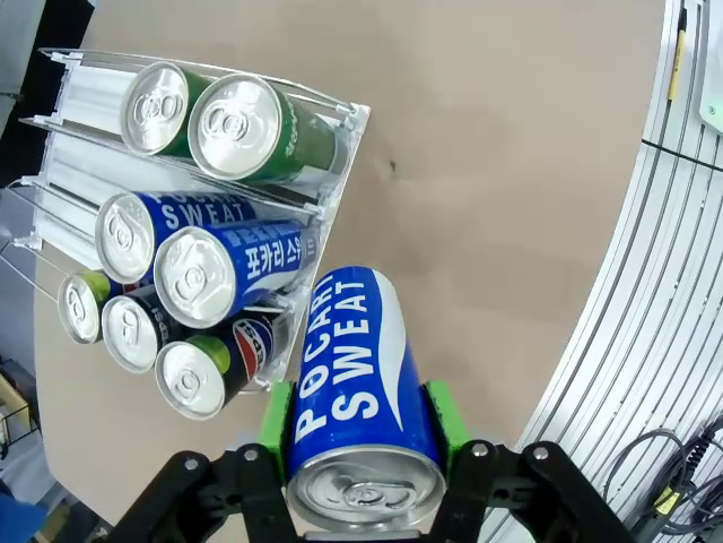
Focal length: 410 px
Q: From where this photo was taken, how far away is the spot at (382,330)?
A: 28.0 cm B: 51.0 cm C: 15.3 cm D: 93.0 cm
A: C
Q: From where this photo was taken, how far away is the spot at (601,115)?
A: 4.2 cm B: 27.1 cm C: 7.8 cm D: 14.5 cm
A: B
Q: From where this photo was taken, how far away is the spot at (165,89)?
A: 35.9 cm B: 18.6 cm C: 69.5 cm D: 134.4 cm
A: B
Q: From where this photo was taken, how far away is the spot at (479,384)?
A: 32.8 cm B: 15.2 cm C: 7.0 cm D: 3.2 cm
A: A
